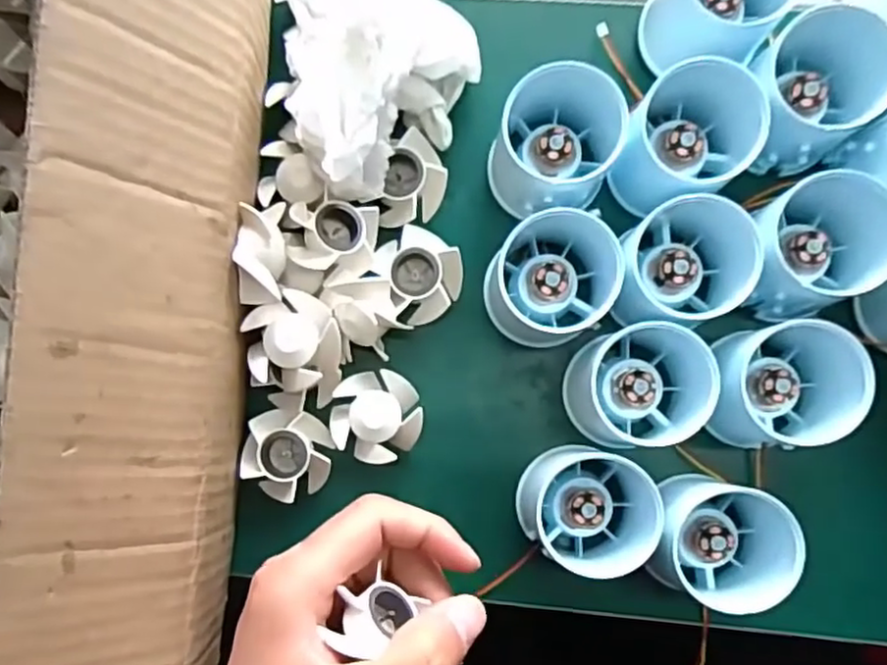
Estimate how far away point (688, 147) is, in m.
0.280
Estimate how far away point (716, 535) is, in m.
0.278
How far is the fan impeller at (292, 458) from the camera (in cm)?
33.3
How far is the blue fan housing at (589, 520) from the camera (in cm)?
31.0
